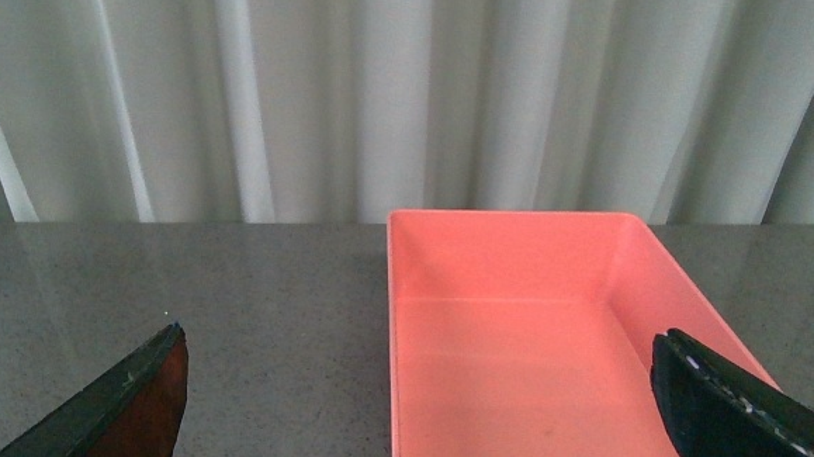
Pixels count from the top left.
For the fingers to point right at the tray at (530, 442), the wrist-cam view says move down.
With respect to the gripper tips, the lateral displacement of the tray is 11.4 cm to the right.
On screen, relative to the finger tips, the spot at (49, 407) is lower.
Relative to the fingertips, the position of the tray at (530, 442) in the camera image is lower.
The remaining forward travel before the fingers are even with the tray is 19.8 cm.
